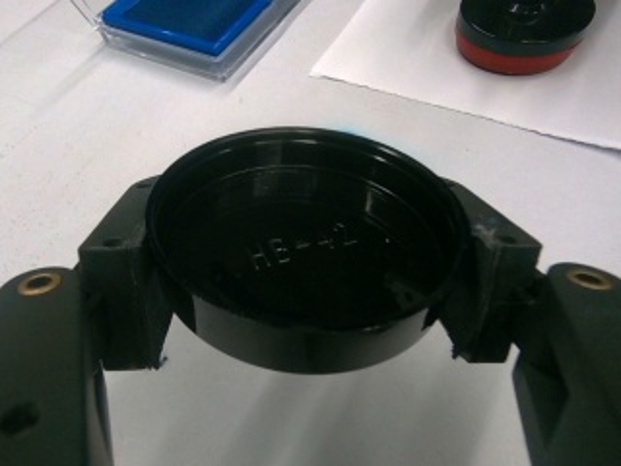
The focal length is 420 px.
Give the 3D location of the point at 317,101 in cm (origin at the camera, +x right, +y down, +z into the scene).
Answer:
(0.3, -6.1, 19.6)

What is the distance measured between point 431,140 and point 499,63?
0.049 metres

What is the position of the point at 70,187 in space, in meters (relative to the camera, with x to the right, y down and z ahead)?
(-0.107, -0.020, 0.179)

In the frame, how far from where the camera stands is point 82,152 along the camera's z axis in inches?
7.49

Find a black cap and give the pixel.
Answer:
[301, 249]

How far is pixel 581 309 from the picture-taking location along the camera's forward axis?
69 mm

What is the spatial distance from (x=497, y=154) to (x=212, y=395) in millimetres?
139

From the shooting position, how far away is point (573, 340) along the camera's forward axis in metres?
0.065

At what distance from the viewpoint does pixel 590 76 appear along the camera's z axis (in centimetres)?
19.0

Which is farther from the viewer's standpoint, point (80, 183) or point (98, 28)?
point (98, 28)

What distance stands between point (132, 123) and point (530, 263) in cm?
18.2

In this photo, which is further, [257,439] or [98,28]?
[98,28]

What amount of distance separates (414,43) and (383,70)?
0.98 inches

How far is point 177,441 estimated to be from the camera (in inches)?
4.84

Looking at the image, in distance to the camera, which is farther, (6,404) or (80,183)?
(80,183)

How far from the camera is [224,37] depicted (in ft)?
0.663

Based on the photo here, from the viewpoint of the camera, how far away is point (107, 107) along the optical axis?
20.5cm

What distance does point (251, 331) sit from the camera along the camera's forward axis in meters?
0.068
